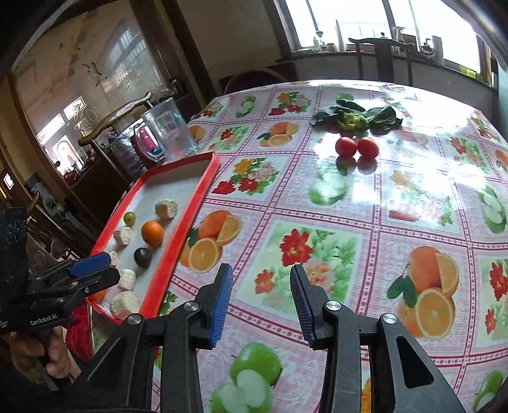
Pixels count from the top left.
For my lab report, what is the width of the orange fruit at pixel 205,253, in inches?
Width-wise, the orange fruit at pixel 205,253 comes in at 1.7in.
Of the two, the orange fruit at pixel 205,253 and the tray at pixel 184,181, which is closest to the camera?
Of the tray at pixel 184,181 and the orange fruit at pixel 205,253, the one nearer the lens is the orange fruit.
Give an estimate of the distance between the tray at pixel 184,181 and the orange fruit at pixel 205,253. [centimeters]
The segment joining the tray at pixel 184,181 and the orange fruit at pixel 205,253 has a length of 18.3cm.
